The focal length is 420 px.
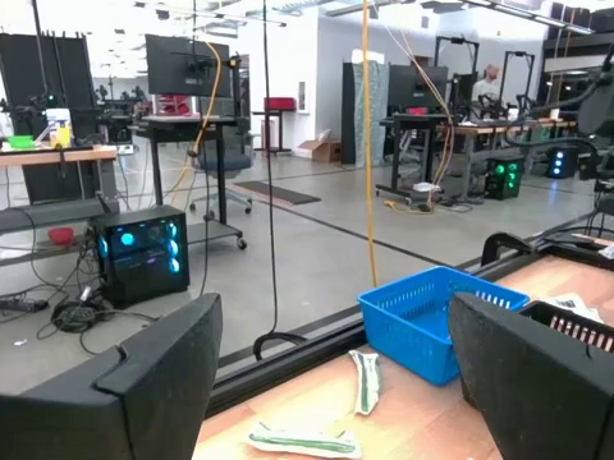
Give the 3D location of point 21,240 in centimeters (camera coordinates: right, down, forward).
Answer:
(-170.5, 6.5, 239.8)

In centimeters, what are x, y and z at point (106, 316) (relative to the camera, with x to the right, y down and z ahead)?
(-88.9, 38.3, 179.9)

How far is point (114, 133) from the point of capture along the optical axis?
270.0 cm

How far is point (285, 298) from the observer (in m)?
1.921

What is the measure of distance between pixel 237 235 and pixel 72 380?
2.495m

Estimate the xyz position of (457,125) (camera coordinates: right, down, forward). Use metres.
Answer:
(1.146, -0.797, 3.198)

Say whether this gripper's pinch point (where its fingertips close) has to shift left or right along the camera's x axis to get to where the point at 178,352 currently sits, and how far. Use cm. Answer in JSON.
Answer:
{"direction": "left", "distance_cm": 3.1}

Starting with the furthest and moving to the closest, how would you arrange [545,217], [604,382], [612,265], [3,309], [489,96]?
1. [489,96]
2. [545,217]
3. [3,309]
4. [612,265]
5. [604,382]

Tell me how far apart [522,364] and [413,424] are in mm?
284

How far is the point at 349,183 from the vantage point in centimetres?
417.0

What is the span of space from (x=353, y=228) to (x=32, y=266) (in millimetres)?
1966

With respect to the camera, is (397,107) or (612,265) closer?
(612,265)

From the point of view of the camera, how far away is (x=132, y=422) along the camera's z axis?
0.060 meters

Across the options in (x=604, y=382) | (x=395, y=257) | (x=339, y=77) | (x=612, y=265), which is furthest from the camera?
(x=339, y=77)

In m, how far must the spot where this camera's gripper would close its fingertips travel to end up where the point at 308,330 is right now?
1.611

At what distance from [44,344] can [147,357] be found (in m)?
1.878

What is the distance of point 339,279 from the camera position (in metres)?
2.119

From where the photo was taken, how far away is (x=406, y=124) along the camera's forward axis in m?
3.405

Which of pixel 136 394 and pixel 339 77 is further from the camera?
pixel 339 77

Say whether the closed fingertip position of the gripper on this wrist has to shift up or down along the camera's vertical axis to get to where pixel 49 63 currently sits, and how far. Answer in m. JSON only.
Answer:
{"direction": "up", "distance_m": 0.987}

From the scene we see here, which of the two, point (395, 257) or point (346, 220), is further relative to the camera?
point (346, 220)

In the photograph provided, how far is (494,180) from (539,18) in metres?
1.922

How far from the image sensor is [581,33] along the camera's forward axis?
414.7 centimetres

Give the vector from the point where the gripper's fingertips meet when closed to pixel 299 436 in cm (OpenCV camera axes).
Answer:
(-1.2, 13.5, 19.9)

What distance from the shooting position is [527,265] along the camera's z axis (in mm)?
660

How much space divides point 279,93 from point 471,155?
104.39 inches

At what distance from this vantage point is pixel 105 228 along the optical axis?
5.706 feet
